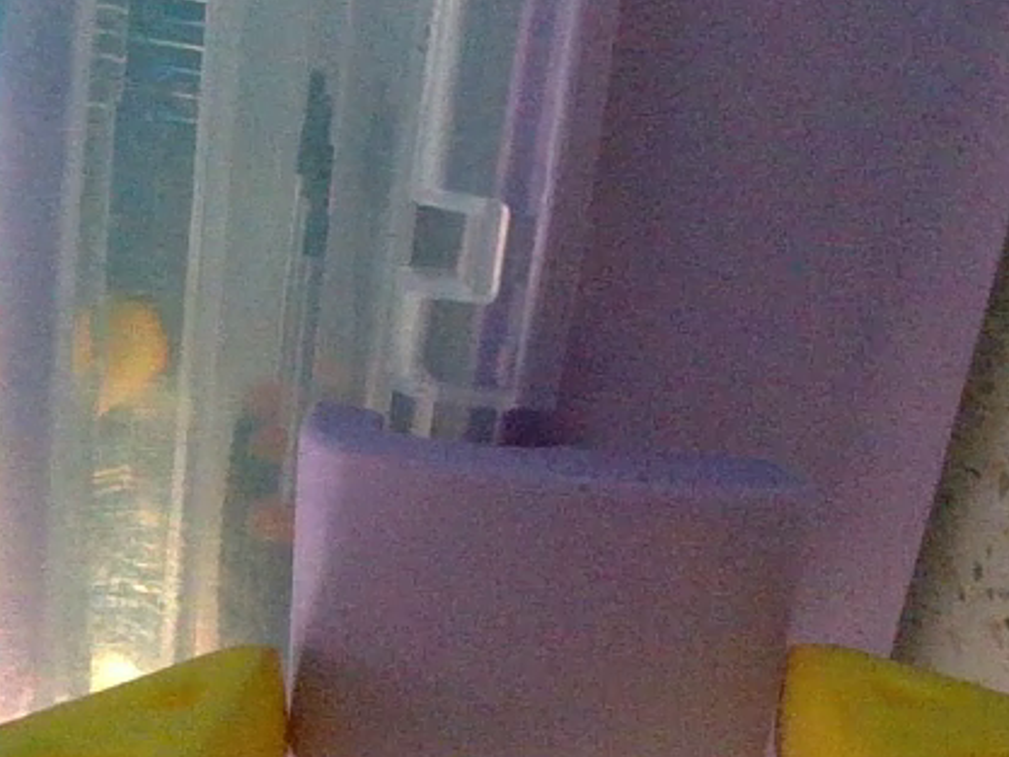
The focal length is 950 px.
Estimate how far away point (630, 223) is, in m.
0.103
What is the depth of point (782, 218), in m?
0.109
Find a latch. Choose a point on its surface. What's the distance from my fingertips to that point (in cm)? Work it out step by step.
Where the fingertips would meet: at (533, 695), depth ~ 9.3 cm
Latch: at (538, 651), depth ~ 8.4 cm
Ahead = object depth - fingertip depth = 8.4 - 9.3 = -0.9 cm
Right of the fingertips ~ 0.0 cm
Down from the fingertips ~ -0.7 cm
Straight-line distance = sqrt(ahead**2 + right**2 + down**2) = sqrt((-0.9)**2 + 0.0**2 + (-0.7)**2) = 1.1 cm
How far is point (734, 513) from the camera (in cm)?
8.3
